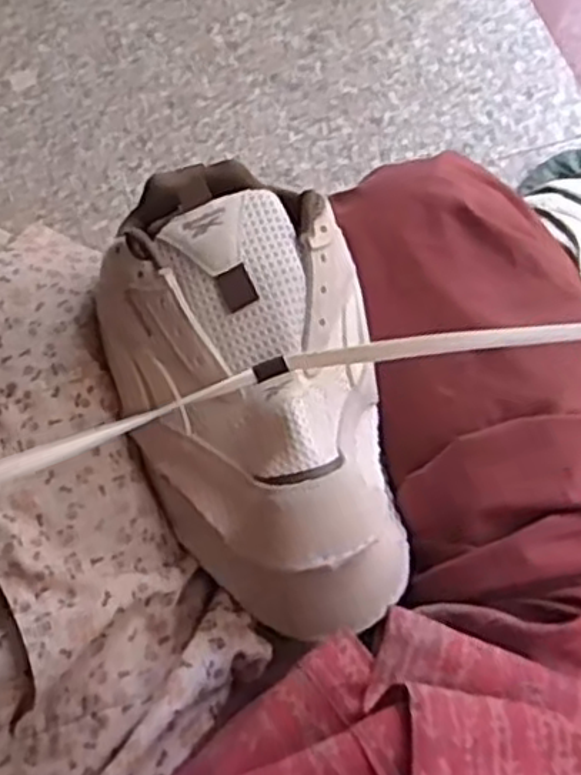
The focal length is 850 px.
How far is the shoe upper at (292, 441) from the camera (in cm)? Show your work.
Endpoints: (204, 165), (289, 639)
Actual size: about 23.5 cm
Apparent size = sqrt((289 - 204)^2 + (639 - 165)^2) = 482 px
Distance = focal length * actual size / apparent size = 850 * 23.5 / 482 = 41.4 cm
